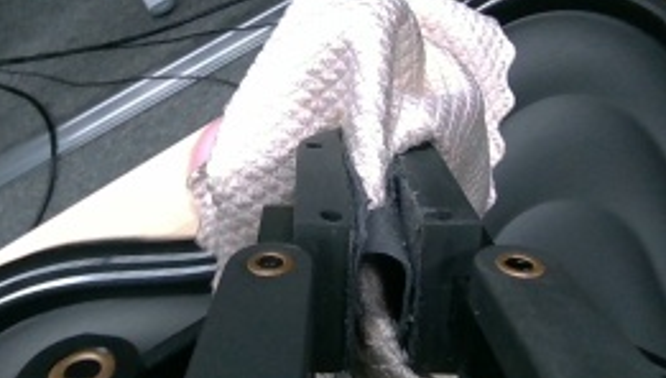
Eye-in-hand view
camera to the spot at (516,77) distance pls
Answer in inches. 6.7 inches.
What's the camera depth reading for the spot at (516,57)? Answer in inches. 6.7 inches.
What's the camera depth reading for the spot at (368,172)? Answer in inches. 3.7 inches.
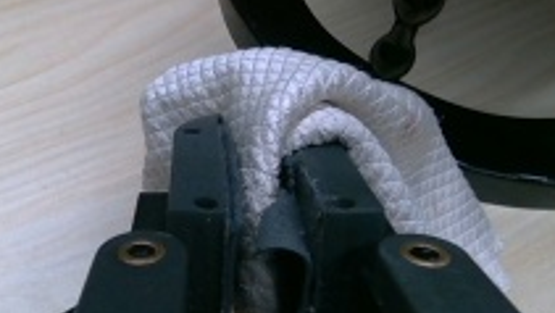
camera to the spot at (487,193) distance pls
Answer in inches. 9.7 inches.
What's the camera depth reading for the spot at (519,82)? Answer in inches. 11.4 inches.
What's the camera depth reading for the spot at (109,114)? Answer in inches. 9.6 inches.
